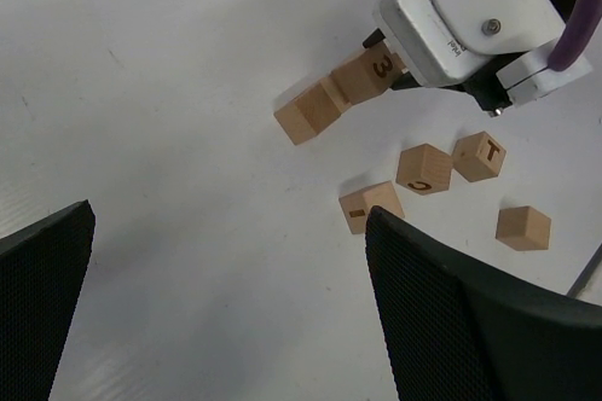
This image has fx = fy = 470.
Input: If we keep only the pixel columns to the right of the plain wood cube located at <424, 167>'s center, is the plain wood block located at <521, 227>'s center kept?
Options: no | yes
Output: yes
Input: If this photo were flipped top to bottom, would the plain wood block located at <521, 227> appear to the right or left of the plain wood cube located at <424, 167>?
Options: left | right
Output: right
